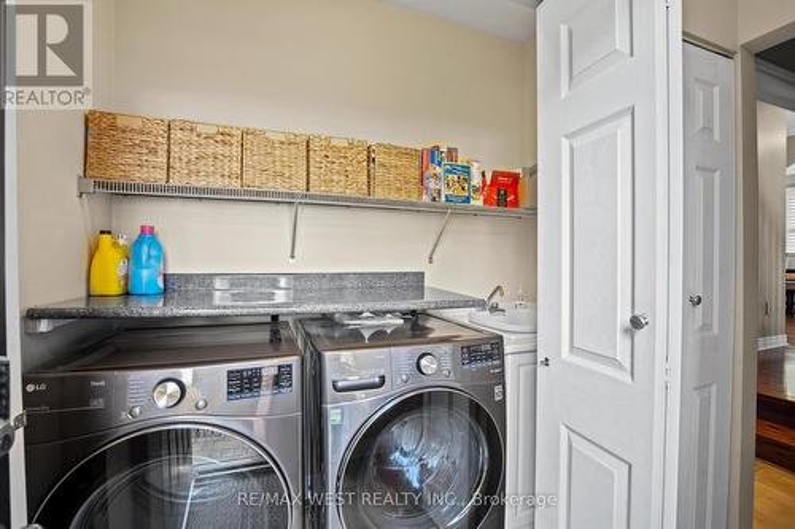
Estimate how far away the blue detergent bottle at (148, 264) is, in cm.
150.1
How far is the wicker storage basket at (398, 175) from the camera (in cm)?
177.6
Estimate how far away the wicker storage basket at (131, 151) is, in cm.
137.5
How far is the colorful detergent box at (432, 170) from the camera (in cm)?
184.8
